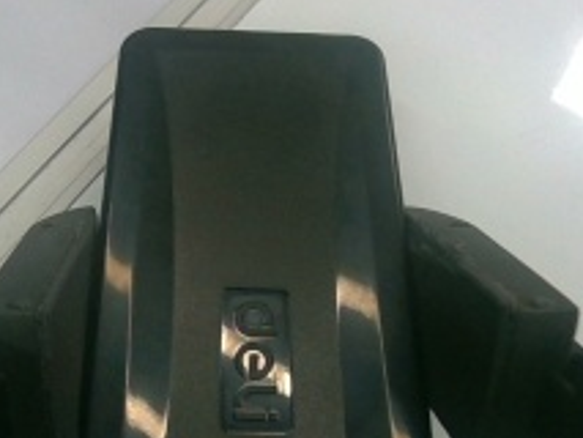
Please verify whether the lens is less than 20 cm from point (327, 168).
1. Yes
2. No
1.
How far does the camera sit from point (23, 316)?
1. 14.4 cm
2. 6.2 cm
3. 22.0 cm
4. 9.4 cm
2.
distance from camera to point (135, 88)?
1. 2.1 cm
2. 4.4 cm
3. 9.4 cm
3.
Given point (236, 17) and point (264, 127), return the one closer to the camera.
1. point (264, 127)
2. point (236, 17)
1.
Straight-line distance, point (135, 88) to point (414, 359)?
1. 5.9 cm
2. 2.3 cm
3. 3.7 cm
1.
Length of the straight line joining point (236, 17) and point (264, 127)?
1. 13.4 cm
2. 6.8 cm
2.
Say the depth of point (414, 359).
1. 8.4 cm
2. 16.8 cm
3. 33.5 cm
1.
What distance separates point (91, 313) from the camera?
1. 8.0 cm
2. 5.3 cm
1.
